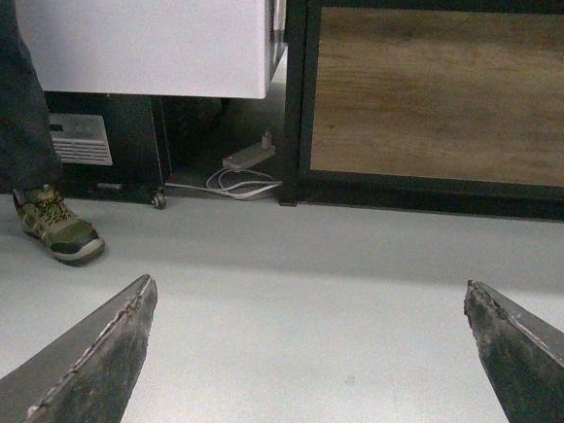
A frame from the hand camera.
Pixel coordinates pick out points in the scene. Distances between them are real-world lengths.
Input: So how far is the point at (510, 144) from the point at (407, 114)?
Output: 26.4 centimeters
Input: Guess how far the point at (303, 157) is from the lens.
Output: 101.1 centimeters
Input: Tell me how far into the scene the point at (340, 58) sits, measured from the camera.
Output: 86.9 centimeters
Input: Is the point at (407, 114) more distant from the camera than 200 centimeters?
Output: Nope
